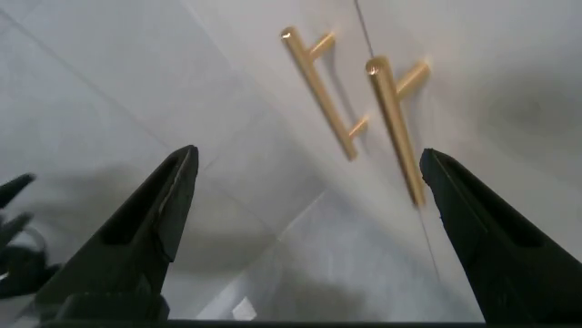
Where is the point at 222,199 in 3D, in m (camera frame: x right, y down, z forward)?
(-0.182, 0.096, 0.800)

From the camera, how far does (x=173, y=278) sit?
0.888m

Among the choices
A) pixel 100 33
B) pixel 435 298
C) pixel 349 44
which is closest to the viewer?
pixel 349 44

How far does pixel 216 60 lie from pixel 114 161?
11.81 inches

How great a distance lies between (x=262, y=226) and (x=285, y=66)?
65.4cm

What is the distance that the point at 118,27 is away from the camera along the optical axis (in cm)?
50.1

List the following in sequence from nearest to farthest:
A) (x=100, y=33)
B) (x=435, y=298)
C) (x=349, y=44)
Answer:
(x=349, y=44)
(x=100, y=33)
(x=435, y=298)

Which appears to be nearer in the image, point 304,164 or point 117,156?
point 117,156

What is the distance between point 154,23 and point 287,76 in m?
0.301

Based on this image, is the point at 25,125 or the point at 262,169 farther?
the point at 262,169

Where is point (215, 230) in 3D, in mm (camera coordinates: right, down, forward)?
(-213, 194, 854)

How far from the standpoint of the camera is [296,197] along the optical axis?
935 millimetres

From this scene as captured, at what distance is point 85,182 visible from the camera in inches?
24.16

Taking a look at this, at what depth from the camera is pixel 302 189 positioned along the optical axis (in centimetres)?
92.8

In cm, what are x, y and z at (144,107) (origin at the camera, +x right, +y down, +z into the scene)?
(-28.8, -11.1, 58.6)

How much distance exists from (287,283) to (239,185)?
36.2cm

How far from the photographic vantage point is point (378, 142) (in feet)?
1.064

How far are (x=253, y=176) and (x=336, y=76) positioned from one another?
1.858ft

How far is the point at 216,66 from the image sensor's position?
605mm

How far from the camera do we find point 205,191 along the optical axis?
76.2 centimetres

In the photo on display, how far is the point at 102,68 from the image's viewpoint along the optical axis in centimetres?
52.0

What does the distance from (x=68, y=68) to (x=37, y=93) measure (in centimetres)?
6.5

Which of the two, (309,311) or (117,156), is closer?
(117,156)
